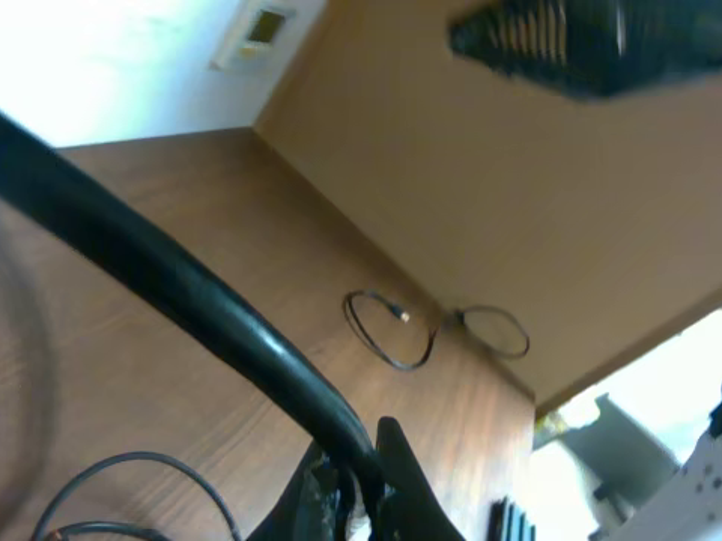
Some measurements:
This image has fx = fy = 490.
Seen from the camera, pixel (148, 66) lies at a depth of 64.2 centimetres.
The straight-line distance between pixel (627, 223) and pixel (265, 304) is 60.4 centimetres.
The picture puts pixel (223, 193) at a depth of 78.8 centimetres.
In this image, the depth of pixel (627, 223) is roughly 80.3 centimetres.
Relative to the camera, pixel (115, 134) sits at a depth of 69.3 centimetres.
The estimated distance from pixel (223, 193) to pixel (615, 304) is 70.0 centimetres.
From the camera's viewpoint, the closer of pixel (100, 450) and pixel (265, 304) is pixel (100, 450).
